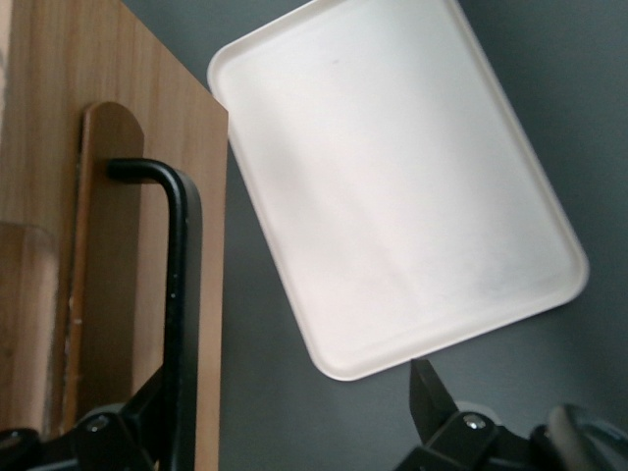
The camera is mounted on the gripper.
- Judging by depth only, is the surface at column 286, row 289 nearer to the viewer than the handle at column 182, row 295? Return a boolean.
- False
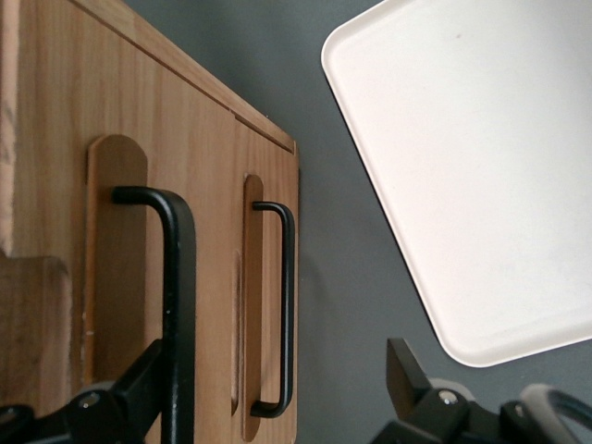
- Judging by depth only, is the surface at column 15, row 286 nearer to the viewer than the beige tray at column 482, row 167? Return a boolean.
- True
